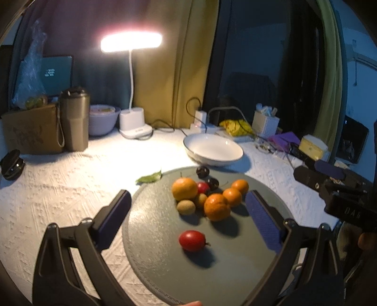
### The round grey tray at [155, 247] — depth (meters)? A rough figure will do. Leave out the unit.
0.16

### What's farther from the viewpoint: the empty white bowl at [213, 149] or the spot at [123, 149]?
empty white bowl at [213, 149]

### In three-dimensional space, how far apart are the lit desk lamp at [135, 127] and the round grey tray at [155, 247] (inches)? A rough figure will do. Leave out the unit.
16

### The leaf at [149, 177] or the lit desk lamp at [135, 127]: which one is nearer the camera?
leaf

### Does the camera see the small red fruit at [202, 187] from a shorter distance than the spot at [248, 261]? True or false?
false

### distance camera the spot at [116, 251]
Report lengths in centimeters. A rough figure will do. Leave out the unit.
14

